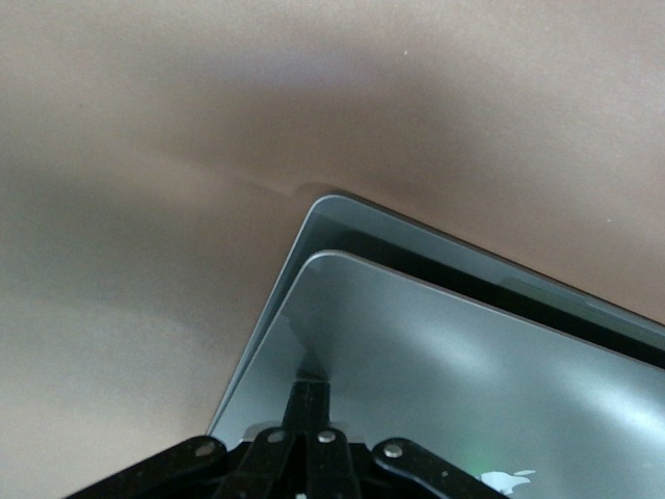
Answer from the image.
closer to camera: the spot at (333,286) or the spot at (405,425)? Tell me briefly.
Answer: That's the spot at (333,286).
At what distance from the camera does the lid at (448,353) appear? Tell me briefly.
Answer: Looks like 6.7 inches.
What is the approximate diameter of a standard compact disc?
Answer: A standard compact disc is approximately 12 centimetres in diameter.
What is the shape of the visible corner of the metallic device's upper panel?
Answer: Smoothly rounded
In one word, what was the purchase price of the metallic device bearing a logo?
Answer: Unknown.
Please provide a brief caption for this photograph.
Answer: Silver laptop on a brownish surface
